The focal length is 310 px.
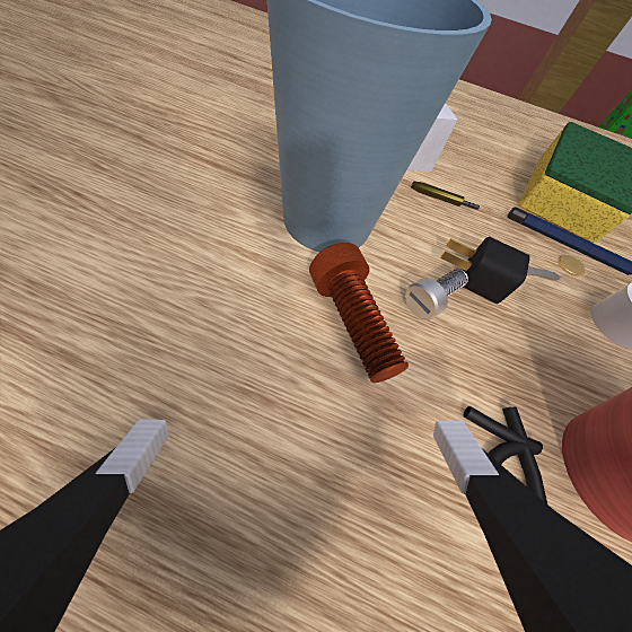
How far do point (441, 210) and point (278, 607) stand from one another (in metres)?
0.252

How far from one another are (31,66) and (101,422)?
32.5 cm

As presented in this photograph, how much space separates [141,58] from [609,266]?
44.8cm

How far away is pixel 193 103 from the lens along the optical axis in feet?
0.871

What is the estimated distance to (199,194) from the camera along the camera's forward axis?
208 millimetres

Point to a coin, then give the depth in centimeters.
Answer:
(571, 265), 22.3 centimeters

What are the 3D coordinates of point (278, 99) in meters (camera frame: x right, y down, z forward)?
(-0.017, -0.095, 0.135)

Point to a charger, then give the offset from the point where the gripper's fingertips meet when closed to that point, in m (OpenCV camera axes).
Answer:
(490, 268), offset (0.106, -0.067, 0.069)

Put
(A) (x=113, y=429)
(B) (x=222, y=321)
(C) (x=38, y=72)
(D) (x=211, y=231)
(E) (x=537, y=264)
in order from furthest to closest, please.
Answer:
(C) (x=38, y=72)
(E) (x=537, y=264)
(D) (x=211, y=231)
(B) (x=222, y=321)
(A) (x=113, y=429)

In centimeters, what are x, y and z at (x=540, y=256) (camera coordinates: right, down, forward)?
(16.6, -4.4, 22.6)

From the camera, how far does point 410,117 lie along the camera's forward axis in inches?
4.77

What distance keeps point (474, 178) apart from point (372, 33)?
0.214 meters

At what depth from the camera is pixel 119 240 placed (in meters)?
0.178

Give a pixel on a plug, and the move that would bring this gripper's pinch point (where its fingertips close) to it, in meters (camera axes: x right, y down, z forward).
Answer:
(441, 194), offset (0.103, -0.134, 0.131)

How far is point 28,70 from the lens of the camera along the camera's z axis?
255 mm

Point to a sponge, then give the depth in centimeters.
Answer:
(581, 183), 22.1 centimeters

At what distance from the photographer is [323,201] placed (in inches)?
6.24

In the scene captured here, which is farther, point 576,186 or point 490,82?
point 490,82

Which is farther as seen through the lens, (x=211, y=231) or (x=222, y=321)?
(x=211, y=231)

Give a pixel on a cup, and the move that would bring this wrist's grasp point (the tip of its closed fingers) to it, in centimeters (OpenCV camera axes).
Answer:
(359, 102), offset (2.1, -11.8, 0.6)

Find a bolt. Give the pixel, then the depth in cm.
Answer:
(431,295), 16.3 cm

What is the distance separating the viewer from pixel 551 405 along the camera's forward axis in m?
0.163

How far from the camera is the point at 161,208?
196 millimetres
